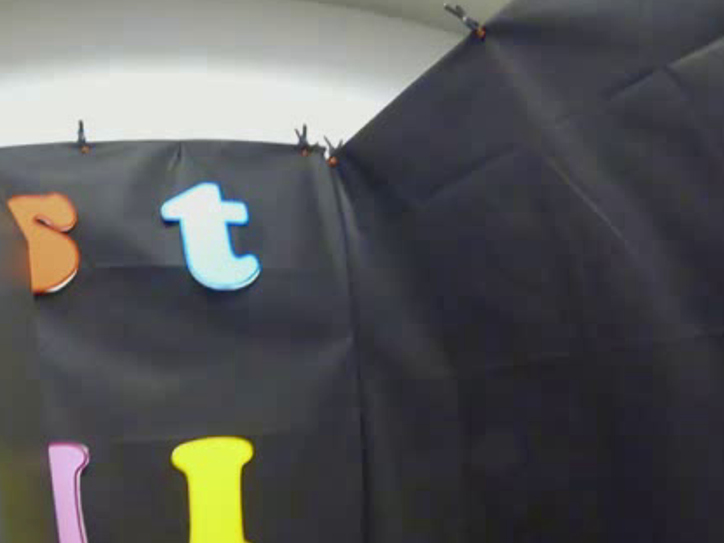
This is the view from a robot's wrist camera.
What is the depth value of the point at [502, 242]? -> 33.0in
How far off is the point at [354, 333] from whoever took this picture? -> 45.9in
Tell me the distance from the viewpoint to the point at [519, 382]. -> 30.9in
